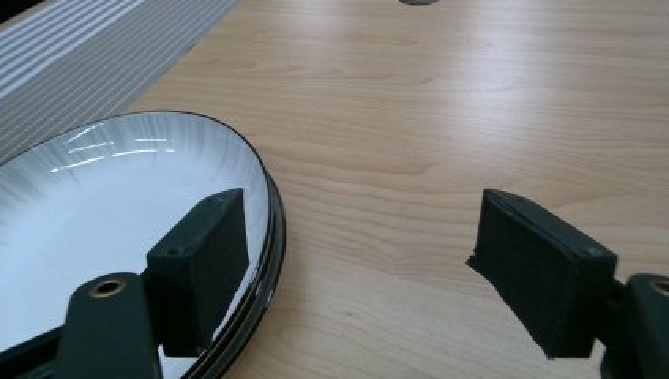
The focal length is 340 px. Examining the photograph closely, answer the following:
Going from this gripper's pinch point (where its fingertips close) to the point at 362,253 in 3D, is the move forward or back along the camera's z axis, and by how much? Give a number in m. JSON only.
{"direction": "forward", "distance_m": 0.079}

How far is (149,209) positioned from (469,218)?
187 mm

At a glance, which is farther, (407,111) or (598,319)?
(407,111)

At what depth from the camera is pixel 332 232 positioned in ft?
0.661

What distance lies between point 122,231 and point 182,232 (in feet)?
0.504

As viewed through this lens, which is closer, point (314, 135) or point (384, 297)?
point (384, 297)

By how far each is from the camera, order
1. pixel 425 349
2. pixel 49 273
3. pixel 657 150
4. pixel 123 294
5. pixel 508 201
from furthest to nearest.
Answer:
pixel 657 150 > pixel 49 273 > pixel 425 349 > pixel 508 201 > pixel 123 294

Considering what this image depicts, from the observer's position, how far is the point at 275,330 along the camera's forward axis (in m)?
0.169

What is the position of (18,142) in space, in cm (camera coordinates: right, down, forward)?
(-26.8, -3.9, 28.9)

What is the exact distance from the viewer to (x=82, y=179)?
0.212m

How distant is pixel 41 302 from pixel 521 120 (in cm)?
31.5

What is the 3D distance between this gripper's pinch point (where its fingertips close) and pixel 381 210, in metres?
0.097

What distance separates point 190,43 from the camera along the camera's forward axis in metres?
0.374

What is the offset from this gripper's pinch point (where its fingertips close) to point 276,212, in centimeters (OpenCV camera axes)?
(-3.6, 0.4, 5.0)

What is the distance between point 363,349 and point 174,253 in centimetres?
12.0

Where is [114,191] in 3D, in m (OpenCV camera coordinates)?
(-0.135, 0.002, 0.210)

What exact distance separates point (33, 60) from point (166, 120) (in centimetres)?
31.3

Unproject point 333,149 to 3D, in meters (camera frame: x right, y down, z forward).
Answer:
(0.000, -0.028, 0.246)

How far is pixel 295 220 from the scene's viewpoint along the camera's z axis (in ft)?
0.689

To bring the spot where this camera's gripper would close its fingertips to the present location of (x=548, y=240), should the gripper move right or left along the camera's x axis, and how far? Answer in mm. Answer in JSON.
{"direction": "right", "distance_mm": 35}

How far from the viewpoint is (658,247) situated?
0.175 meters

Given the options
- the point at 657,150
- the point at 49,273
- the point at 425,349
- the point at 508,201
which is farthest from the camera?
the point at 657,150

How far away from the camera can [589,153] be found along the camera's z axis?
0.715 ft

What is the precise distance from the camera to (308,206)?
0.216 meters

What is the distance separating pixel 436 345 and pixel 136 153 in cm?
20.4

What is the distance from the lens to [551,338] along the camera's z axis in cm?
6.8

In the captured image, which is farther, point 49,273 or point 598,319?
point 49,273
